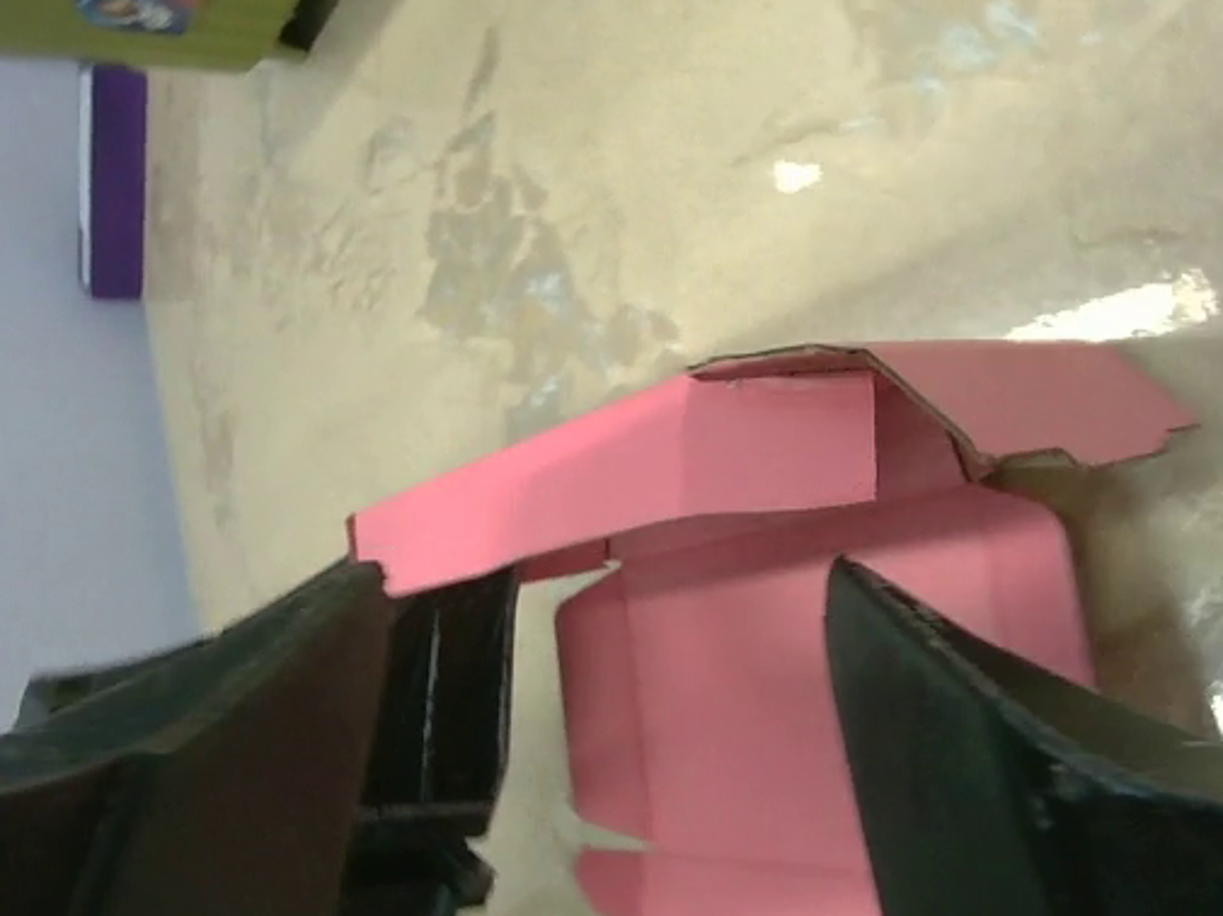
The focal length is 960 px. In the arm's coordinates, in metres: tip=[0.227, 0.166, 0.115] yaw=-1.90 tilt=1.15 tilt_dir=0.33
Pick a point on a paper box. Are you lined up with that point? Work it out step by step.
Paper box: at (727, 478)
Where the gripper would land if lowered vertically: (921, 538)
Error right in the picture ≈ 0.012 m, ignoring height (the point only appears left of the landing spot because of the viewpoint)
Error up in the picture ≈ 0.017 m
Picture right, in the arm's axes = (cos(yaw), sin(yaw)) = (cos(-1.90), sin(-1.90)) = (-0.323, -0.946)
Picture up, in the arm's axes = (-sin(yaw), cos(yaw)) = (0.946, -0.323)
Move = error right × picture right + error up × picture up = 0.012 × (-0.323, -0.946) + 0.017 × (0.946, -0.323) = (0.012, -0.017) m
Target = tip + move = (0.227, 0.166) + (0.012, -0.017) = (0.239, 0.149) m
Length of the move = √(0.012² + (-0.017)²) = 0.021 m
Lined up (within 0.02 m)? 0.021 ≥ 0.02, so no
